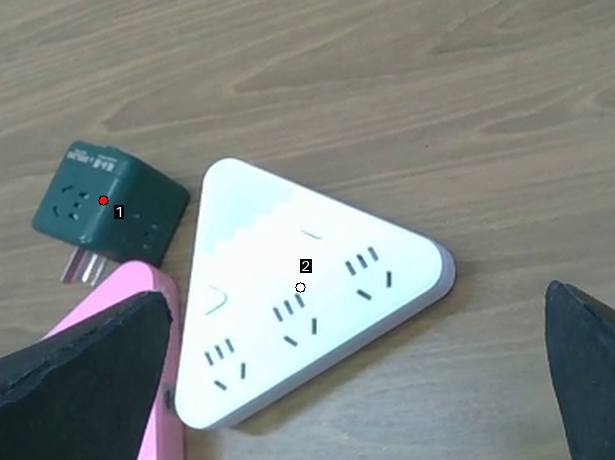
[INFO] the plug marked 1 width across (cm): 7.4
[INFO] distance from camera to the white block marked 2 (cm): 31.0
